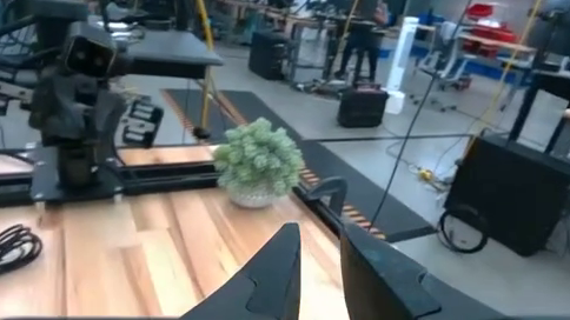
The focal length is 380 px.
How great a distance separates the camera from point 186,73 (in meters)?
1.040

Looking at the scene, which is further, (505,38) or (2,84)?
(505,38)

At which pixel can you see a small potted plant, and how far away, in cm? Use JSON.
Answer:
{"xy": [257, 164], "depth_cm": 58.2}

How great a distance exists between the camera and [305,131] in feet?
11.130

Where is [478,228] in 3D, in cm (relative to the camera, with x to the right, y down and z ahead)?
(112.1, 39.9, 217.4)

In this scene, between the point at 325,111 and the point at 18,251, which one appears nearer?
the point at 18,251

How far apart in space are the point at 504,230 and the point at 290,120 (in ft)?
6.637

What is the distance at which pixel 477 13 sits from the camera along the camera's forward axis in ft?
17.312

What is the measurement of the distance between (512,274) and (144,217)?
204.9 cm

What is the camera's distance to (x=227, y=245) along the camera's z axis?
0.553m

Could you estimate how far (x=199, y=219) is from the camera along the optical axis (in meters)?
0.599

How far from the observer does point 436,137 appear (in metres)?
3.942

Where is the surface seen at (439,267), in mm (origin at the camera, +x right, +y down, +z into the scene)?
(794, 553, 1925)

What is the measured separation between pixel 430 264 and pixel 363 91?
2.025 meters

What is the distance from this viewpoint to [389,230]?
7.154 feet

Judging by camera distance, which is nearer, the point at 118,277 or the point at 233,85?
the point at 118,277

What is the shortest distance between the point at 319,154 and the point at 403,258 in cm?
291.5

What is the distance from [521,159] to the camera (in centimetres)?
204.4
